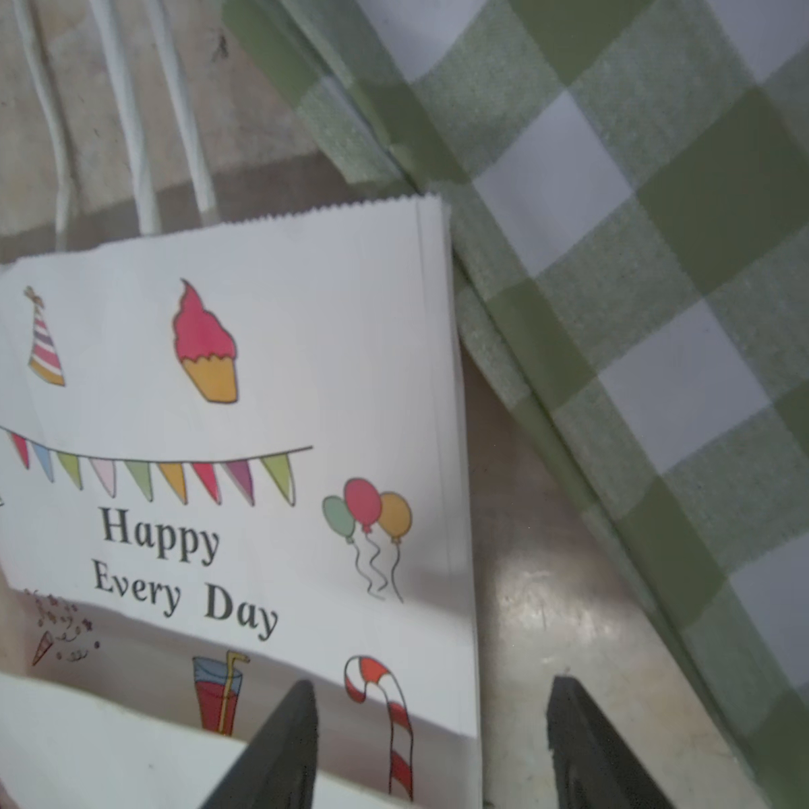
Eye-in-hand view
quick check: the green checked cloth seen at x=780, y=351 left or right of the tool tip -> right
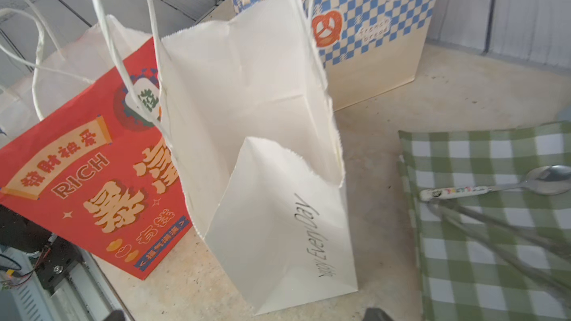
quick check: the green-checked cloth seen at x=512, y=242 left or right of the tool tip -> right
